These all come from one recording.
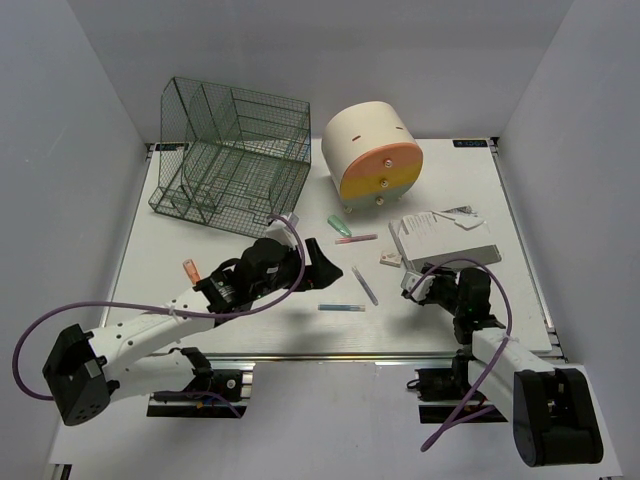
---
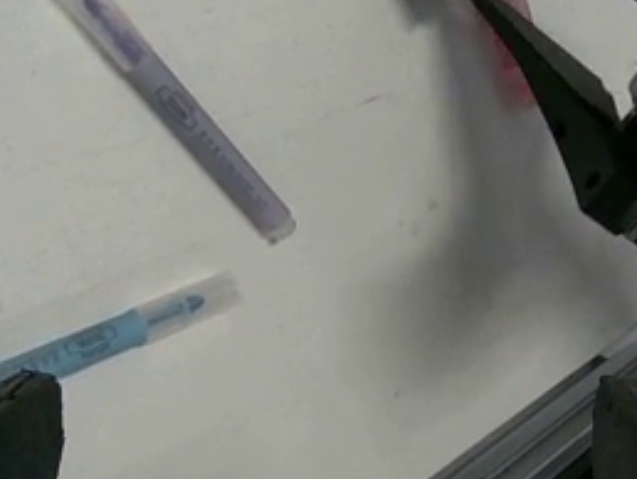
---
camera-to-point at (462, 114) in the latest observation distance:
42.8 centimetres
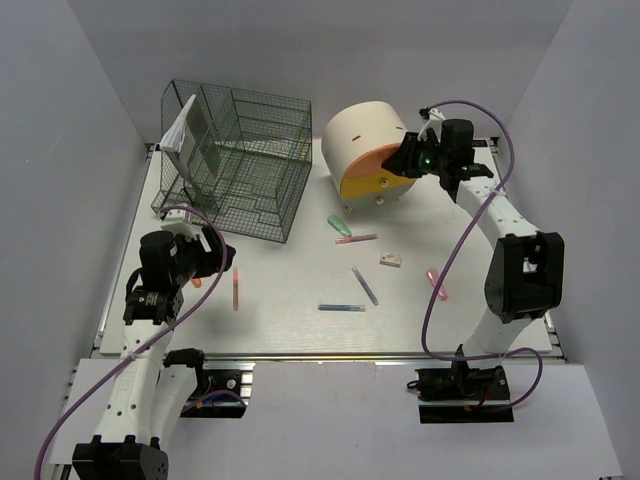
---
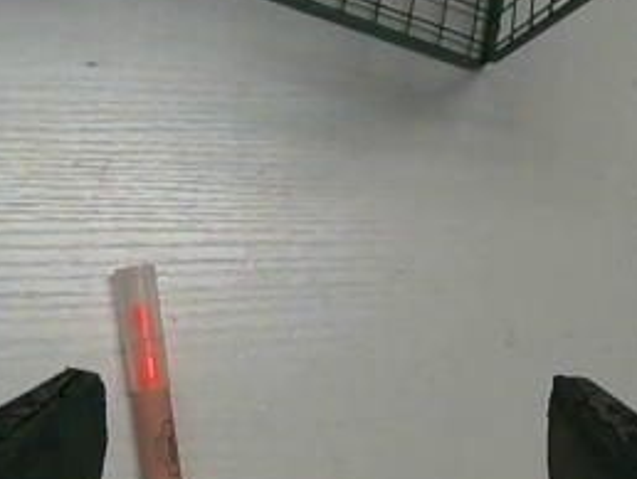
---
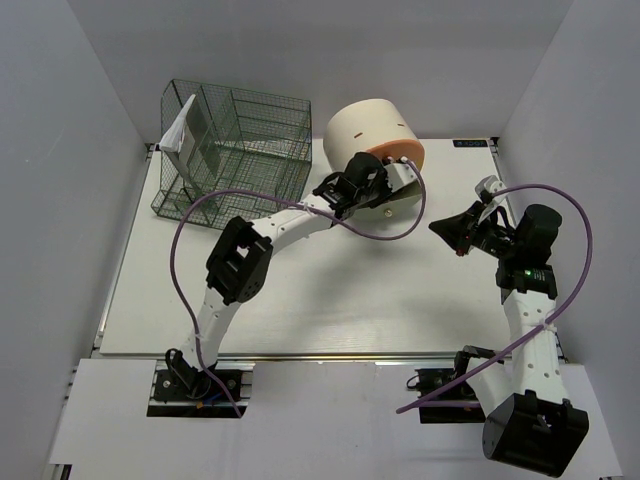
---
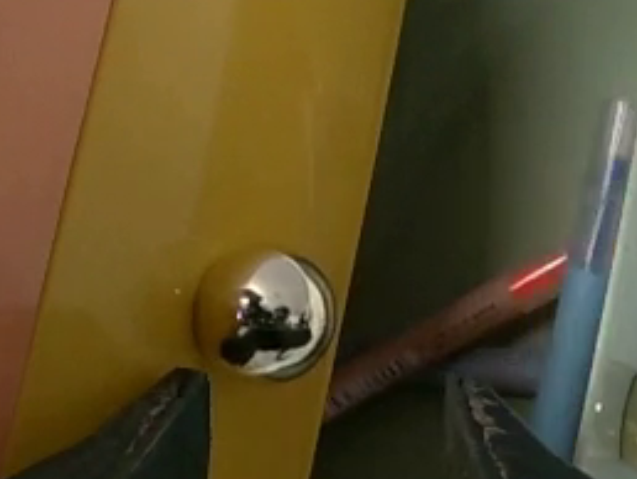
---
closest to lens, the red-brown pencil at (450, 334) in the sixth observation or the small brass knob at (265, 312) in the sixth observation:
the small brass knob
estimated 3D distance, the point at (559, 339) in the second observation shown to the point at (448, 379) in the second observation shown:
8.1 centimetres
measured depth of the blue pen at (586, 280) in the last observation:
17.6 centimetres
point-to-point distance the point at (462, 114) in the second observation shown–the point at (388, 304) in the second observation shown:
9.5 centimetres
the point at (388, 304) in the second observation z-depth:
39.3 centimetres
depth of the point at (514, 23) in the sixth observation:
22.2 centimetres
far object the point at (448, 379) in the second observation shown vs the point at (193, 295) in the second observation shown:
the point at (448, 379) in the second observation shown
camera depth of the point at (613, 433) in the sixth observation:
18.5 centimetres
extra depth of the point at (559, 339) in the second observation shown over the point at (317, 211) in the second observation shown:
9.3 centimetres
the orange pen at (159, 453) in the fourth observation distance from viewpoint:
29.6 centimetres
